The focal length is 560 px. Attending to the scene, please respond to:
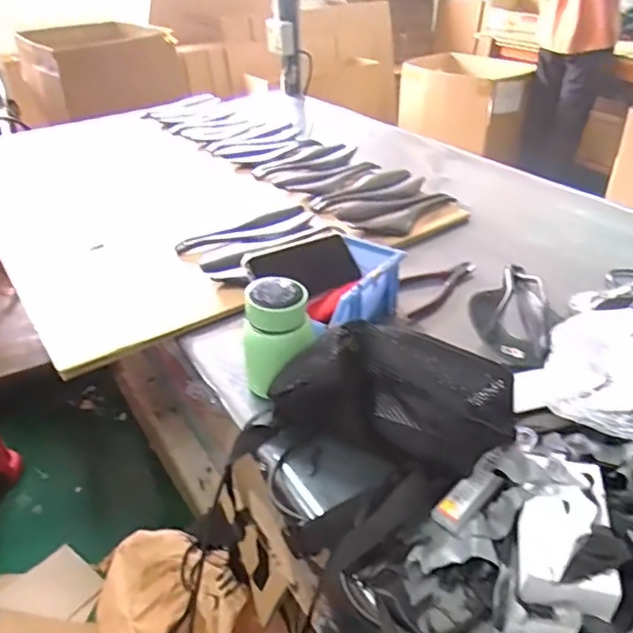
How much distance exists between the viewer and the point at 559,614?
0.398 m

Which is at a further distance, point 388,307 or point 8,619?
point 8,619

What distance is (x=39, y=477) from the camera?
1703 mm

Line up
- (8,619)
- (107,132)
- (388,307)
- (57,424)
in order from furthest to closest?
(57,424), (107,132), (8,619), (388,307)

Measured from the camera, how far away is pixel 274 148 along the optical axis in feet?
4.464

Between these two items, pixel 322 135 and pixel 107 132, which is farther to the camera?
pixel 107 132

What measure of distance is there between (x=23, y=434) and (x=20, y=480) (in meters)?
0.210

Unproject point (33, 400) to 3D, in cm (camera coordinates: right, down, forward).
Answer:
(-96.2, 28.5, 189.2)

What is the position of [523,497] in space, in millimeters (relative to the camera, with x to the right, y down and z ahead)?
(172, 150, 460)

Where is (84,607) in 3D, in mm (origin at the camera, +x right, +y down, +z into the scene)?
(-552, 691, 1323)

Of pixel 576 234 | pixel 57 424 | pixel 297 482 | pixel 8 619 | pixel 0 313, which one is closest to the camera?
pixel 297 482

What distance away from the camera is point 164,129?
1.639m

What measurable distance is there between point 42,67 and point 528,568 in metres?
2.784

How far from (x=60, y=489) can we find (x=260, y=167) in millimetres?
1145

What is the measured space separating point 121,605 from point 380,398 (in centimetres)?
92.0

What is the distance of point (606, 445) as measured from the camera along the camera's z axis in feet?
1.679

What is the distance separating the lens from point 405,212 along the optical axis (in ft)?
3.229

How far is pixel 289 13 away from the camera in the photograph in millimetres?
1804

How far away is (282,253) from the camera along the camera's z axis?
2.341 feet

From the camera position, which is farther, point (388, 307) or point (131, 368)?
point (131, 368)

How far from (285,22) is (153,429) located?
1320 mm

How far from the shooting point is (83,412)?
1.954m

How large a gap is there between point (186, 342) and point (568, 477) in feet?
1.538
